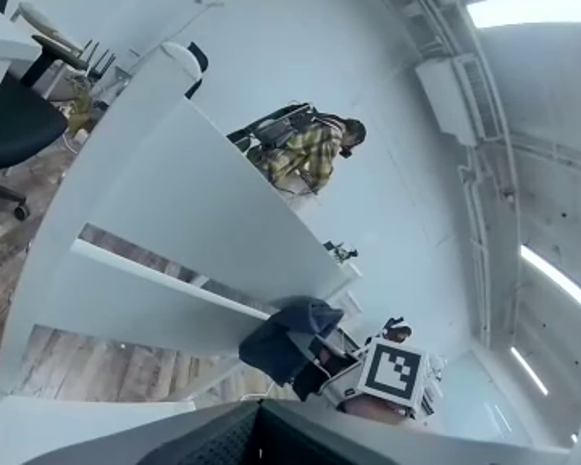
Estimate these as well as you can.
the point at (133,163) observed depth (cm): 12.4
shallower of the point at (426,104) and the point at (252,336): point at (252,336)
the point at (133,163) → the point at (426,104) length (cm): 350.0
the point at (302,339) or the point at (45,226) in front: point at (45,226)
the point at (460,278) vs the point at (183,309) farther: point at (460,278)
